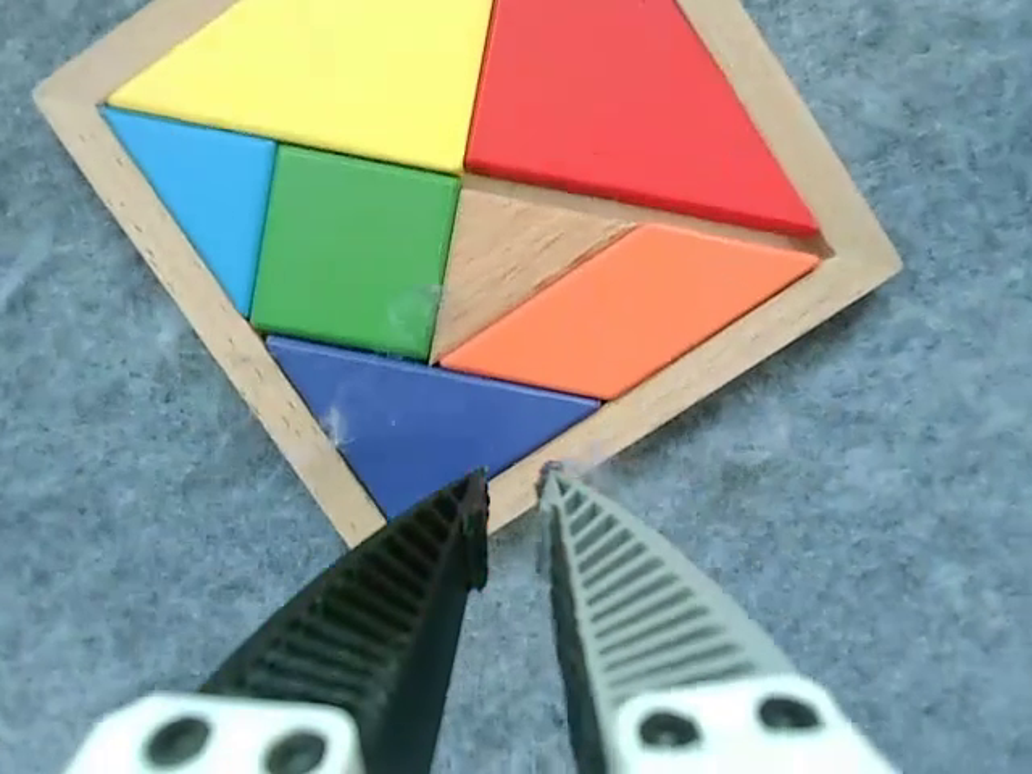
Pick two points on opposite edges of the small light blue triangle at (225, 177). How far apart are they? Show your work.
Physical size ≈ 2.4 cm
Edge pixels: (173, 214), (275, 143)
Size in pixels = sqrt((275 - 173)^2 + (214 - 143)^2) = 124 px
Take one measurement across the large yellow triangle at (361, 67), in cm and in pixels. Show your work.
Physical size ≈ 5.4 cm
Edge pixels: (191, 36), (475, 88)
Size in pixels = sqrt((475 - 191)^2 + (88 - 36)^2) = 289 px
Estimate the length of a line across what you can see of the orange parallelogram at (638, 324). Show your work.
Physical size ≈ 2.5 cm
Edge pixels: (592, 255), (665, 365)
Size in pixels = sqrt((665 - 592)^2 + (365 - 255)^2) = 132 px
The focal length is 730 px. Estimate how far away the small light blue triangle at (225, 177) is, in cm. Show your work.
Depth = focal length * physical size / size in pixels = 730 * 2.4 / 124 = 14.1 cm
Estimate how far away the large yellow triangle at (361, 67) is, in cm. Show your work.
Depth = focal length * physical size / size in pixels = 730 * 5.4 / 289 = 13.6 cm
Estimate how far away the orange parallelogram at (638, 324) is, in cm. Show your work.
Depth = focal length * physical size / size in pixels = 730 * 2.5 / 132 = 13.8 cm
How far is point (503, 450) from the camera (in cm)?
14.5
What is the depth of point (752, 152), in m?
0.137
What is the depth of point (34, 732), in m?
0.158
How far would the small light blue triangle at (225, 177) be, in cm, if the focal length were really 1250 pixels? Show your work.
Depth = focal length * physical size / size in pixels = 1250 * 2.4 / 124 = 24.2 cm
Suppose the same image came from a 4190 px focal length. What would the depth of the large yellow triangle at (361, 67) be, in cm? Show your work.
Depth = focal length * physical size / size in pixels = 4190 * 5.4 / 289 = 78.3 cm
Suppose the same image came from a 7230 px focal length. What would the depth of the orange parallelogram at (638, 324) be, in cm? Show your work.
Depth = focal length * physical size / size in pixels = 7230 * 2.5 / 132 = 136.9 cm
